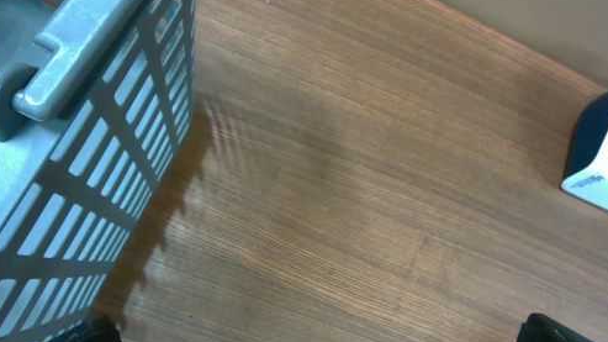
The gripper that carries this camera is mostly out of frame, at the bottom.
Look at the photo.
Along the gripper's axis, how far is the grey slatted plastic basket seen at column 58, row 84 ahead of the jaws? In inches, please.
1.9 inches
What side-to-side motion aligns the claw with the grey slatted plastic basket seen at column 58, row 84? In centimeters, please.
left by 7.6 centimeters
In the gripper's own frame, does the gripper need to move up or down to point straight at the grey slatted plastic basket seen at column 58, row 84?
up
